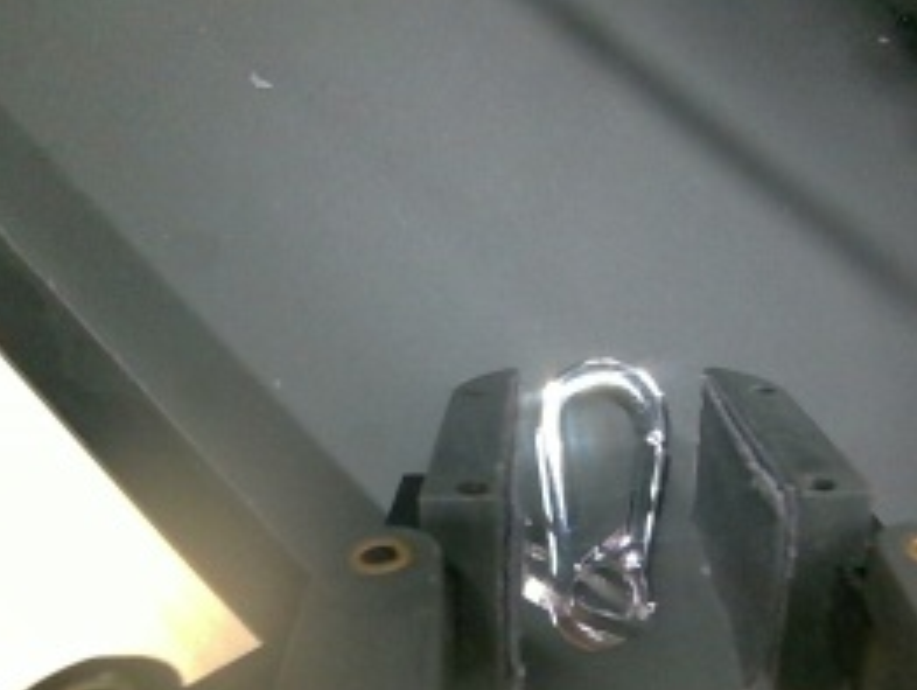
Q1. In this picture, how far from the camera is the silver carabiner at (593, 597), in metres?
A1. Around 0.118 metres.

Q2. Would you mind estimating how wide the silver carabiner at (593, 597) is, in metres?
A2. Looks like 0.018 metres.

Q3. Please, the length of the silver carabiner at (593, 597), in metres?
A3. Roughly 0.049 metres.

